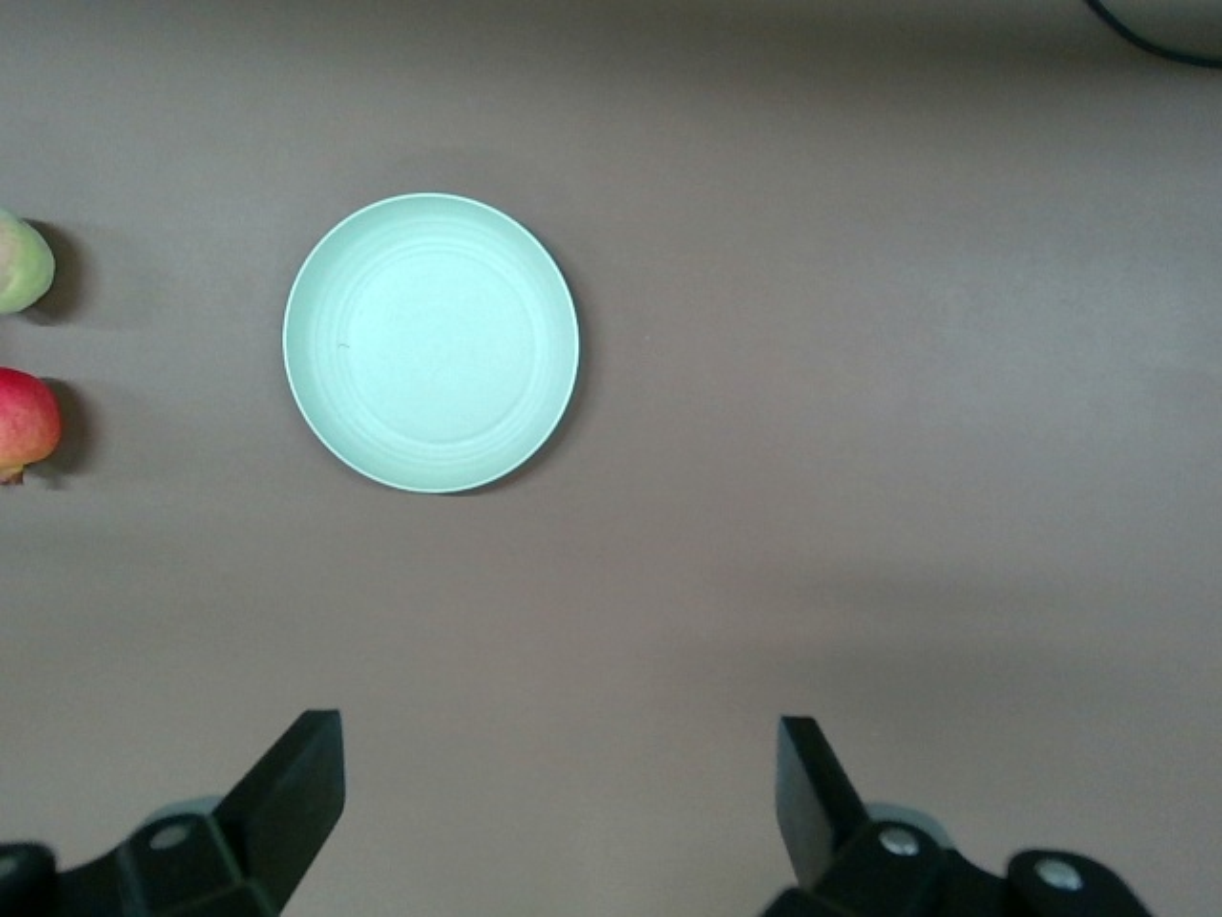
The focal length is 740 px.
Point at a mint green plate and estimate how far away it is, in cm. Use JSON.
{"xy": [432, 342], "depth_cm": 58.4}
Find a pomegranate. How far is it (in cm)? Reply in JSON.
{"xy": [23, 423], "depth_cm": 54.0}
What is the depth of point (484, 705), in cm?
61.5
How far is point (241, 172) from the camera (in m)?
0.58
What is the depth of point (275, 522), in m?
0.60
